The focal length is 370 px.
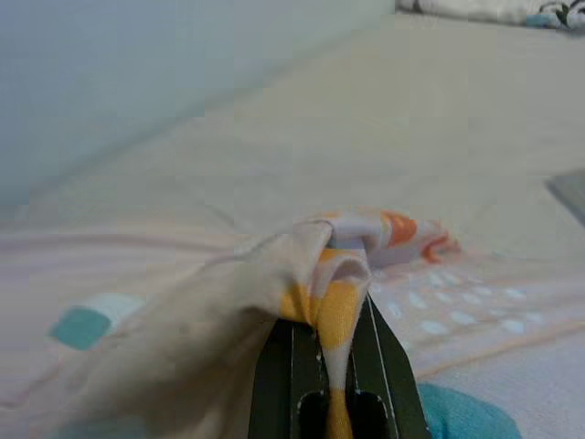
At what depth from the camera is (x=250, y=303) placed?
74 millimetres

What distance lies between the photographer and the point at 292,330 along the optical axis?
73mm

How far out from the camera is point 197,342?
0.081 m

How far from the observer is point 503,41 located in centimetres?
84.9

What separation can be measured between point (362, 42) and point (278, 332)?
3.084ft

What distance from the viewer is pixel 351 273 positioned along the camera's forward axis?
8.2 centimetres

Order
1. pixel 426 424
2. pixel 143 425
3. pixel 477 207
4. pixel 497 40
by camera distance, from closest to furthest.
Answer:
pixel 426 424, pixel 143 425, pixel 477 207, pixel 497 40

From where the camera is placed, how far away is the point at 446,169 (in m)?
0.493

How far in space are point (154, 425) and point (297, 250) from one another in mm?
59

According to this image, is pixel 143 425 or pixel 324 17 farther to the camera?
pixel 324 17

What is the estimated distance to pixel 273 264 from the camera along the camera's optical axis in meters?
0.077

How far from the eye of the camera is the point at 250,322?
7.5 centimetres

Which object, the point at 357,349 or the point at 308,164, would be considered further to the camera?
the point at 308,164

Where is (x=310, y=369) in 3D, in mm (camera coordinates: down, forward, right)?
(29, 70, 3)

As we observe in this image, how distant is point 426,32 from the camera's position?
0.885 meters

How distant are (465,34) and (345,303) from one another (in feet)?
3.260

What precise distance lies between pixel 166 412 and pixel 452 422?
0.241 ft

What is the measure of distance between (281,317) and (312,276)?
0.43 inches

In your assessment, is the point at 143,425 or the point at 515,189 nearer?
the point at 143,425

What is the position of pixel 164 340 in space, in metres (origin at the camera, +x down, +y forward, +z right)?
(0.030, 0.090, -0.032)

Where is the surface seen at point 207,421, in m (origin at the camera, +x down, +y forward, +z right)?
(0.050, 0.090, -0.022)

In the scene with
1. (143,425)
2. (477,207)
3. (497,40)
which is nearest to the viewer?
(143,425)

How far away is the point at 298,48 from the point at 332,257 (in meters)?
0.913
